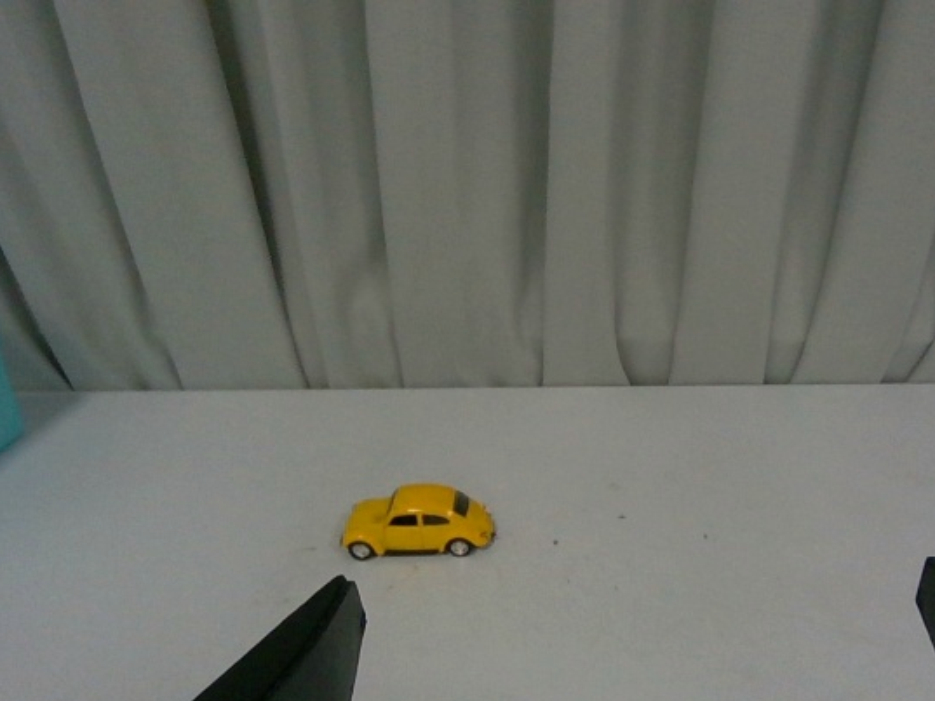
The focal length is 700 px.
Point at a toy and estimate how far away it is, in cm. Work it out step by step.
Pixel: (423, 517)
Opposite edges: (346, 523), (491, 518)
Span in the image = √((491 - 346)² + (523 - 518)²) = 145 px
Physical span ≈ 9.9 cm
Depth = focal length · physical span / span in the image = 700 · 9.9 / 145 = 47.8 cm
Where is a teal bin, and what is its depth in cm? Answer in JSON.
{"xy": [9, 425], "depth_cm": 61.6}
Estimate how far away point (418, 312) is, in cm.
63.2
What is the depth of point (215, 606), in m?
0.46
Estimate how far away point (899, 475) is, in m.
0.57
